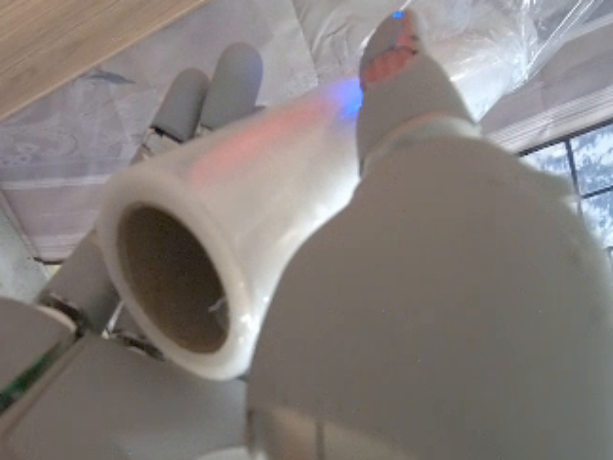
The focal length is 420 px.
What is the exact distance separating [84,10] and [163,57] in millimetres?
145

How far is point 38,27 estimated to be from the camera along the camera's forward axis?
1.246ft

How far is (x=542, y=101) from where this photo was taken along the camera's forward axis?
1.778 ft

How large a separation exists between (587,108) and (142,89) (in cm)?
52.0

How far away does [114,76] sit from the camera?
538mm

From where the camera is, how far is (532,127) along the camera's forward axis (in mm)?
546

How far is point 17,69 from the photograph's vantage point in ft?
1.41

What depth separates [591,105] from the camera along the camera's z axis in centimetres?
54.1

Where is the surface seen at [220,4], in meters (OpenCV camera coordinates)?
(-0.111, -0.254, 0.531)

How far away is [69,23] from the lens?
40.2 cm

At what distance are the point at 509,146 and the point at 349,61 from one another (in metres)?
0.21

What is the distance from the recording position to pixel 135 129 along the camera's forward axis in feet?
1.80

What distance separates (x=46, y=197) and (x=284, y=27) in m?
0.40

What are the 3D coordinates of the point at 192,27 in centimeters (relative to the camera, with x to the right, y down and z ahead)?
(-14.8, -23.3, 53.4)

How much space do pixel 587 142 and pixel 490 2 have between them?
180mm

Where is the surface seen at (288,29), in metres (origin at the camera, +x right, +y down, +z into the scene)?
(-0.028, -0.223, 0.538)

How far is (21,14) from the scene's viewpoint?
34.8 centimetres
